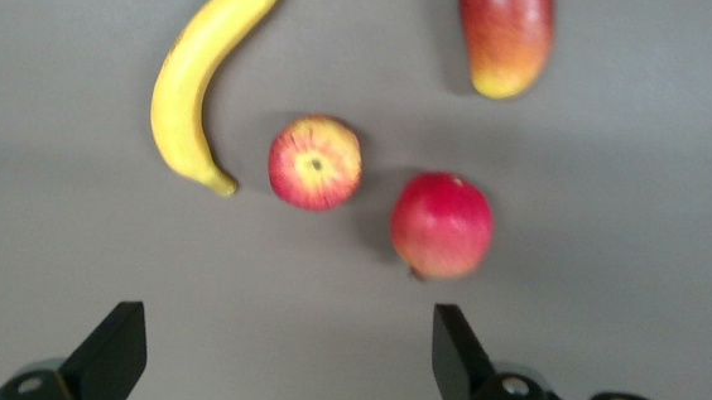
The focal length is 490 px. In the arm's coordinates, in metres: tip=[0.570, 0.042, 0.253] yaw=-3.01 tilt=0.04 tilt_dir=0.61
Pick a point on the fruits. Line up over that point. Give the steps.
Fruits: at (314, 165)
Going straight down, the gripper lands at: (316, 199)
Gap right in the image ≈ -0.002 m
Gap up in the image ≈ 0.026 m
Image right, in the arm's axes = (cos(yaw), sin(yaw)) = (cos(-3.01), sin(-3.01)) = (-0.991, -0.131)
Image up, in the arm's axes = (-sin(yaw), cos(yaw)) = (0.131, -0.991)
Move = gap right × image right + gap up × image up = -0.002 × (-0.991, -0.131) + 0.026 × (0.131, -0.991) = (0.005, -0.026) m
Target = tip + move = (0.570, 0.042) + (0.005, -0.026) = (0.575, 0.016) m
Distance to move = √(0.005² + (-0.026)²) = 0.026 m
Lined up before the move (within 0.02 m)? 0.026 ≥ 0.02, so no
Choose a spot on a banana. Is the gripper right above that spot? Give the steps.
Banana: at (205, 78)
Going straight down, the gripper lands at: (316, 199)
Gap right in the image ≈ -0.088 m
Gap up in the image ≈ 0.091 m
Image right, in the arm's axes = (cos(yaw), sin(yaw)) = (cos(-3.01), sin(-3.01)) = (-0.991, -0.131)
Image up, in the arm's axes = (-sin(yaw), cos(yaw)) = (0.131, -0.991)
Move = gap right × image right + gap up × image up = -0.088 × (-0.991, -0.131) + 0.091 × (0.131, -0.991) = (0.099, -0.079) m
Target = tip + move = (0.570, 0.042) + (0.099, -0.079) = (0.669, -0.037) m
Distance to move = √(0.099² + (-0.079)²) = 0.127 m
Lined up (within 0.02 m)? 0.127 ≥ 0.02, so no
